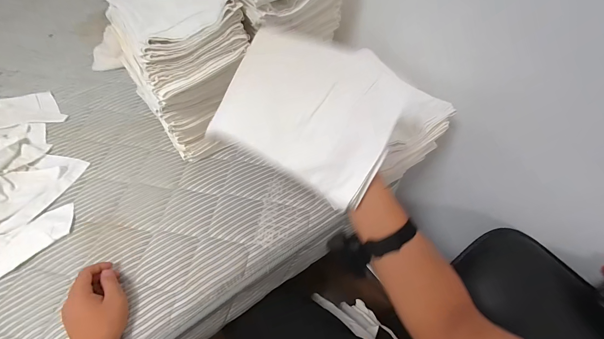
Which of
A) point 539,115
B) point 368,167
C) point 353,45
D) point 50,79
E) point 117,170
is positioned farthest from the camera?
point 50,79

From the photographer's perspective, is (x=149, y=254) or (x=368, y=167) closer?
(x=368, y=167)

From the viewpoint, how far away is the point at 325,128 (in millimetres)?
368

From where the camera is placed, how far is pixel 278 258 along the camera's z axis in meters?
0.554

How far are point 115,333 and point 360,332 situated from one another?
1.480 ft

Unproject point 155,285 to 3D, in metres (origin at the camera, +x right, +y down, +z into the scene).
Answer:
(-0.254, 0.201, 0.493)

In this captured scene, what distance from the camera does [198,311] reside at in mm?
484

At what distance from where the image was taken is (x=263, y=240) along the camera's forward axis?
1.801 ft

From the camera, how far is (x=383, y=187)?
39.7 cm

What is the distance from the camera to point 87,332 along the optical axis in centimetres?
40.8

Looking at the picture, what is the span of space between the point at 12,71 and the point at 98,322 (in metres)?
0.867

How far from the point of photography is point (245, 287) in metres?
0.528

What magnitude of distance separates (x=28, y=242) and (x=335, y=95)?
2.055 feet

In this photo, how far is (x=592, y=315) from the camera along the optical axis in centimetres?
48.2

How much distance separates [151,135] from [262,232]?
40.7 cm

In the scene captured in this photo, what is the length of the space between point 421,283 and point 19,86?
1.116m

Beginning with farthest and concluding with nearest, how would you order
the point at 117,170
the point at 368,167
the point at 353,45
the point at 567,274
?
the point at 353,45, the point at 117,170, the point at 567,274, the point at 368,167

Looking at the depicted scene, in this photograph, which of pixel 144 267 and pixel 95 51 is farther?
pixel 95 51

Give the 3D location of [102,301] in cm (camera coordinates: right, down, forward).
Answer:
(-30.5, 20.2, 43.6)

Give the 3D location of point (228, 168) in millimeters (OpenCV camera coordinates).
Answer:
(-172, -1, 670)

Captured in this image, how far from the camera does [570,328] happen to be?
49.0cm

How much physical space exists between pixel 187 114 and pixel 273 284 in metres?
0.401

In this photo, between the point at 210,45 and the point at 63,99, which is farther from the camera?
the point at 63,99
